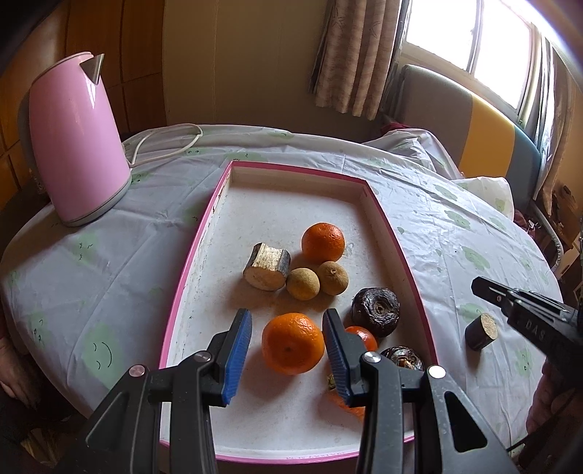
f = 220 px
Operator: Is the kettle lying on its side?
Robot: No, the kettle is standing upright.
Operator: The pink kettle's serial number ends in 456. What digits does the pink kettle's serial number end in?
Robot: 456
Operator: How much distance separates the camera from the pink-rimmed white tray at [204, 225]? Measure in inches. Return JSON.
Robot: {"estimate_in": 7.6}
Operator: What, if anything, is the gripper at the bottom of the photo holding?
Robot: Nothing that can be seen
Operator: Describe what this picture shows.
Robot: A black gripper reaches over a shallow tray of round orange, tan and dark items on a cloth-covered table, with a pink kettle to the left and another dark gripper at the right edge.
